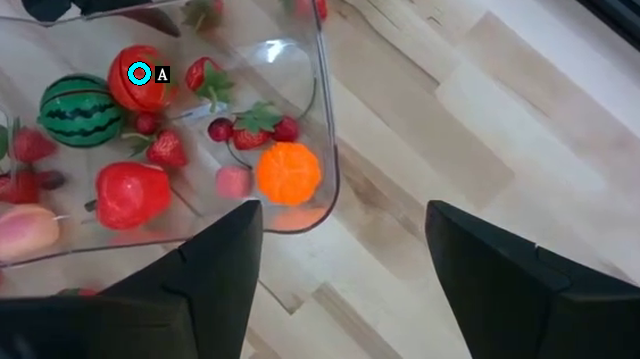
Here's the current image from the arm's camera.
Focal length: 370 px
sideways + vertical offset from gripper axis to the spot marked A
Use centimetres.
Move 15.3 cm left and 1.3 cm up to align with the spot marked A.
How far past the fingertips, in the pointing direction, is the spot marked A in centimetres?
Looks like 19.8 cm.
